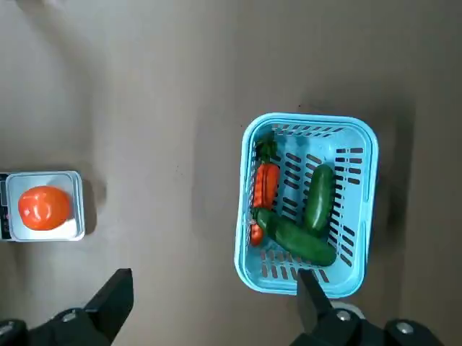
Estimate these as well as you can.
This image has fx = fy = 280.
(1) The light-blue shopping basket at pixel (x=311, y=120) sits on which side of the fingers, left or right?
Solution: right
(2) Which side of the fingers is the small orange-red vegetable at pixel (x=266, y=187) on, and how far over in millimeters?
Solution: 72mm right
(3) Project the fingertip-to-light-blue shopping basket at pixel (x=311, y=120) vector onto the approach axis: how long is it in millimeters?
Solution: 272mm
(4) Up or down from the gripper's aim in the wrist cam: how far to the light-blue shopping basket at pixel (x=311, y=120) in millimeters?
Solution: 104mm up
